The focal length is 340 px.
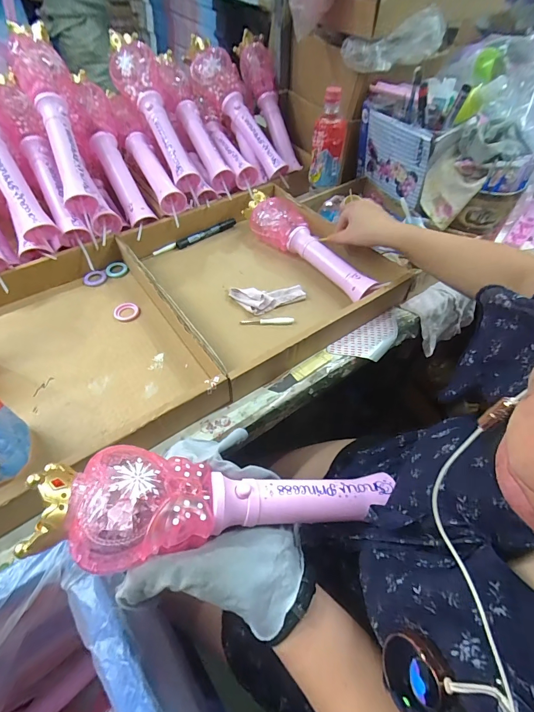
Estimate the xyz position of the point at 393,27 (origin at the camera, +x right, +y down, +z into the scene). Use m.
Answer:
(0.211, -0.549, 0.574)

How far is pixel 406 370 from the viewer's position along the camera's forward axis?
0.96 metres

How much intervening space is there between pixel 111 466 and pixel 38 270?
439 millimetres

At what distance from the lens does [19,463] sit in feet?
1.24

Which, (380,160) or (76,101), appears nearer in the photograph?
(76,101)

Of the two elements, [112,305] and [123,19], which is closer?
[112,305]

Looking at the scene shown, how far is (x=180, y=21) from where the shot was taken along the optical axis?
0.95m

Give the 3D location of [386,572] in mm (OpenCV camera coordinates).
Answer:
(99, 179, 285)

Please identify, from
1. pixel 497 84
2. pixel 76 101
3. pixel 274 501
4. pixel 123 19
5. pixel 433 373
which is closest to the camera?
pixel 274 501

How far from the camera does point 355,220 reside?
531mm

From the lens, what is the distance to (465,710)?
19.1cm

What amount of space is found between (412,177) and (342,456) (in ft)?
1.78

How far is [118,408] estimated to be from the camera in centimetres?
44.6

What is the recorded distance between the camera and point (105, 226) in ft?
1.93

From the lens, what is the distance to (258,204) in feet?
2.13

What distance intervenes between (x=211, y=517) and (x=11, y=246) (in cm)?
60.9

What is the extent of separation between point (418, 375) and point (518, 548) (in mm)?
786

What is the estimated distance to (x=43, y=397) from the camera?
1.481 feet

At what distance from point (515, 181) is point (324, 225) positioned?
1.065 ft

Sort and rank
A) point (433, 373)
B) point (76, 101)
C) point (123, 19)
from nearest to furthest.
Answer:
point (76, 101) → point (433, 373) → point (123, 19)

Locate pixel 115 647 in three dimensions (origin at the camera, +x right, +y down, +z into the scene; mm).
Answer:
(-125, 240, 283)

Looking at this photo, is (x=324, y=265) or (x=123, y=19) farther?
(x=123, y=19)

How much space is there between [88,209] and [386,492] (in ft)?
1.96
